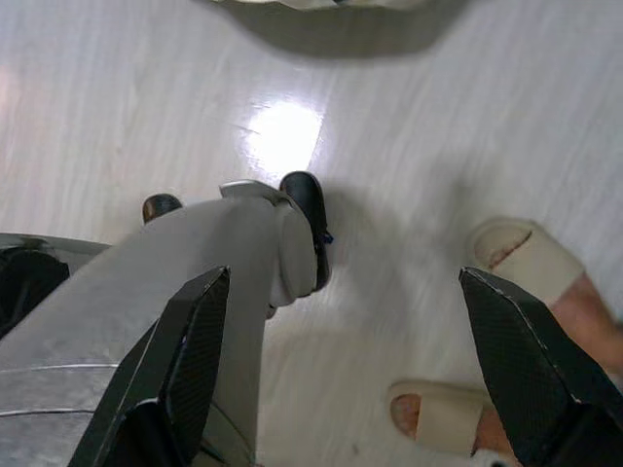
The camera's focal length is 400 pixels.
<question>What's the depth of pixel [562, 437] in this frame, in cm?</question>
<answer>It's roughly 7.2 centimetres from the lens.</answer>
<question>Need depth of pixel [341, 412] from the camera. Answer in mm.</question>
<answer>Roughly 682 millimetres.</answer>
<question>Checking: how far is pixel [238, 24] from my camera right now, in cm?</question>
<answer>It's 62.4 centimetres away.</answer>
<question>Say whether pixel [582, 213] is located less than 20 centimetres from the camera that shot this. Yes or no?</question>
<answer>no</answer>
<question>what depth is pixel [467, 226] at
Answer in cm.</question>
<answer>About 61.0 centimetres.</answer>
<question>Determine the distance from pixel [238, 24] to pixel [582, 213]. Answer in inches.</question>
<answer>Around 23.6 inches, point to point.</answer>
